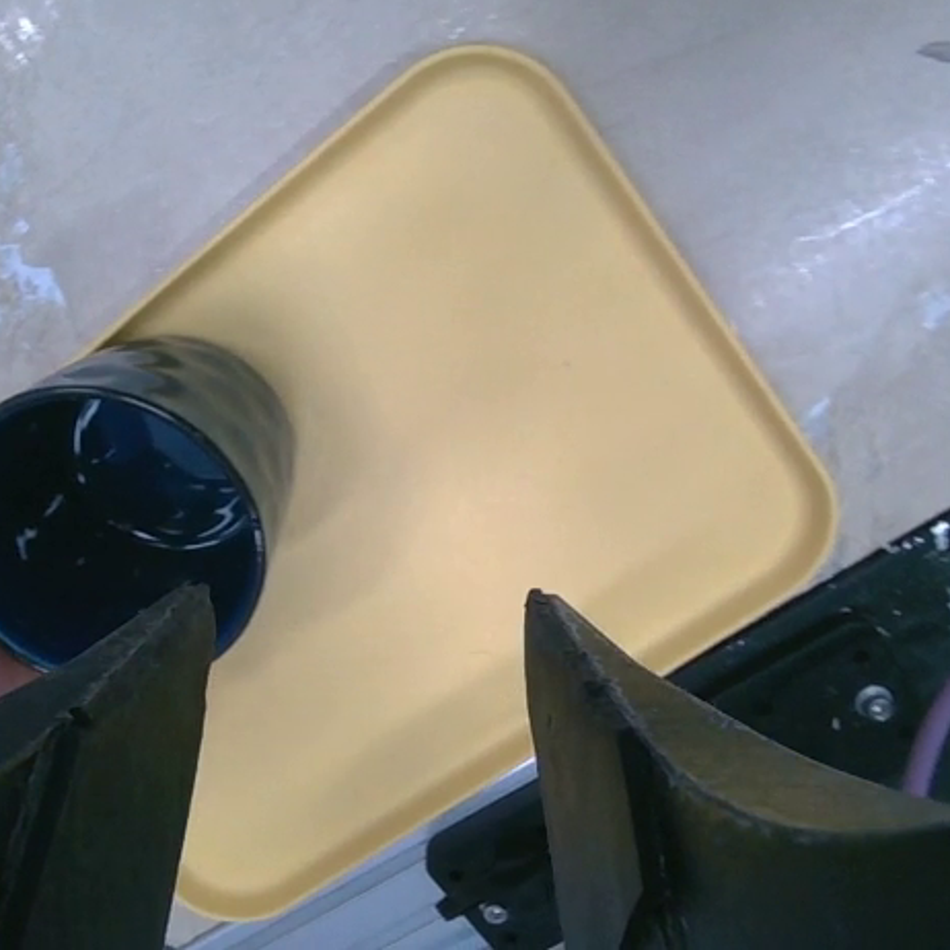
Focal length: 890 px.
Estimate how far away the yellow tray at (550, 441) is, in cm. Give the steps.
True size ≈ 21.5 cm
Opposite edges: (218, 238), (528, 725)
Apparent size = √((528 − 218)² + (725 − 238)²) = 577 px
Distance = focal length × true size / apparent size = 890 × 21.5 / 577 = 33.2 cm
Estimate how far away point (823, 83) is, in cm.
27.4
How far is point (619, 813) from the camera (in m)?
0.08
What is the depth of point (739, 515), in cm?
31.7
